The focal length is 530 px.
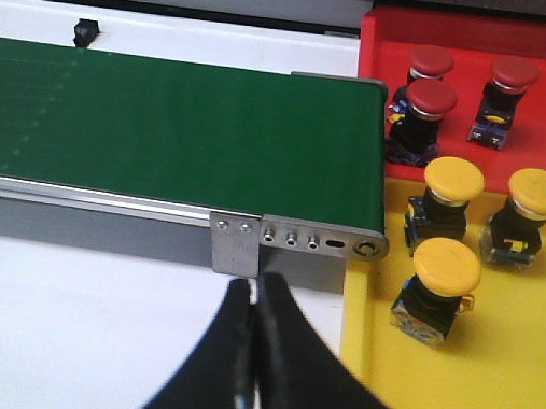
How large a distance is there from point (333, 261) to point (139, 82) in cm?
20.6

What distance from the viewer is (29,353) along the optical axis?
1.134 ft

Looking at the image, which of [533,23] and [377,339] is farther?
[533,23]

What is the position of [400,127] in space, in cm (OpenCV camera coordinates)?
(10.4, -6.3, 43.8)

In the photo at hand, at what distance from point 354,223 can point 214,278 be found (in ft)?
0.378

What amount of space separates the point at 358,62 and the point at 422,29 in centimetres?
11.0

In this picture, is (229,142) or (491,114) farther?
(491,114)

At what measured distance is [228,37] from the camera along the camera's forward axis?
0.585 meters

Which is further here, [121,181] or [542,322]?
[542,322]

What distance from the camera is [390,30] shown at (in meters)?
0.577

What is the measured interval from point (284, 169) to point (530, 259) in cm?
18.3

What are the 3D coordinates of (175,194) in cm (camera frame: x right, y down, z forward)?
(-6.4, -0.7, 34.4)

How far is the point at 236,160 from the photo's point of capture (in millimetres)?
365

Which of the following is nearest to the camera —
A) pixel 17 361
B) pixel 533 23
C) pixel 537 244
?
pixel 17 361

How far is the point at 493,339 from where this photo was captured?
14.35 inches

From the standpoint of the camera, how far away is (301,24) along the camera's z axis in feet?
1.958

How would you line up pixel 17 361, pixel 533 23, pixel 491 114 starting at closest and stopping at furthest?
pixel 17 361 < pixel 491 114 < pixel 533 23

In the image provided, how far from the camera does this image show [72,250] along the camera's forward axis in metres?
0.397

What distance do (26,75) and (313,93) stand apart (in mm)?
230

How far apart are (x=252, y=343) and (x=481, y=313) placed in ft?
1.074

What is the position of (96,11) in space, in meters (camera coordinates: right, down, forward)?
(-0.207, -0.226, 0.604)

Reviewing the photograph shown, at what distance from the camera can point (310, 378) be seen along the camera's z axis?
0.076 meters

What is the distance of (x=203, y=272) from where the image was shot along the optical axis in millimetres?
390
